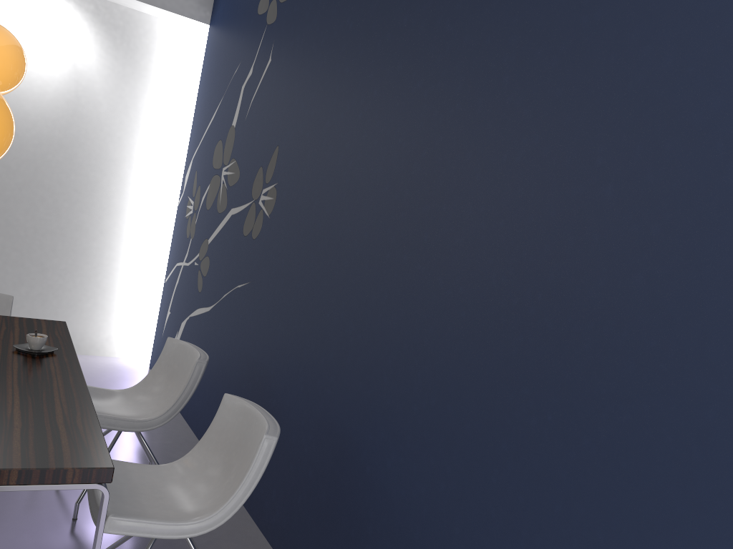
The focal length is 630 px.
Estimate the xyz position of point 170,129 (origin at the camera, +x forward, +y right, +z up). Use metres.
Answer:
(6.02, -1.86, 1.37)

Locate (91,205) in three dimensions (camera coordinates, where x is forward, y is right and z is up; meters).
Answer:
(5.78, -2.51, 0.63)

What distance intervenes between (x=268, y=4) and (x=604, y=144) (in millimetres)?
3337

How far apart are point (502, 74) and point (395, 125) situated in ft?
2.10

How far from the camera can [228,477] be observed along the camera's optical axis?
7.98 feet

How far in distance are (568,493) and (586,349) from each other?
368 mm

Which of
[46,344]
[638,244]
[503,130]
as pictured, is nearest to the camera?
[638,244]

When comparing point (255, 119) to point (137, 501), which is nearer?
point (137, 501)

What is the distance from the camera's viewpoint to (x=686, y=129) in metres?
1.47

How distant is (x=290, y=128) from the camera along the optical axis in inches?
144

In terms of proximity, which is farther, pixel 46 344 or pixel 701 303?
pixel 46 344

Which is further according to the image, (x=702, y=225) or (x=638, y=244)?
(x=638, y=244)

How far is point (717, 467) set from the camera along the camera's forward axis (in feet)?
4.27

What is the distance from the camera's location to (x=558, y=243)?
1761mm

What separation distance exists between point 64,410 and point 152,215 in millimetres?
4134

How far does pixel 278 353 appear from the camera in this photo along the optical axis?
3.34 metres

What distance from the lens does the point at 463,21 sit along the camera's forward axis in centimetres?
231

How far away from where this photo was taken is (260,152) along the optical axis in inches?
159

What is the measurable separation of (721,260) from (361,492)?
1604mm

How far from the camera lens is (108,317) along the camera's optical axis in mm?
5985

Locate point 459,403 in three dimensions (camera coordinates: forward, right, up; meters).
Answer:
(2.03, 0.30, -0.41)

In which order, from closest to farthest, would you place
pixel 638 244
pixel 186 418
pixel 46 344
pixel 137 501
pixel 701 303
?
pixel 701 303
pixel 638 244
pixel 137 501
pixel 46 344
pixel 186 418

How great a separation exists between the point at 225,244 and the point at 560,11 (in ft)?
9.91
